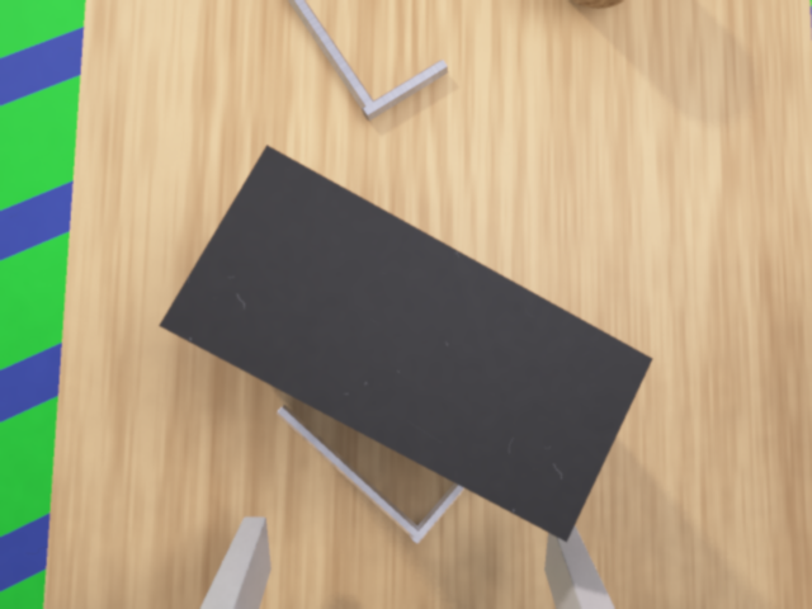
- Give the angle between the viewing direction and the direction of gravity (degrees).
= 8
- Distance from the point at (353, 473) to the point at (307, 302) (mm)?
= 78
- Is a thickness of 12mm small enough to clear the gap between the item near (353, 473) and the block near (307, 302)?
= No.
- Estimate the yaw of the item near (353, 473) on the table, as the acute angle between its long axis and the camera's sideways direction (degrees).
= 42
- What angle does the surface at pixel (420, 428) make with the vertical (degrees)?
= 90
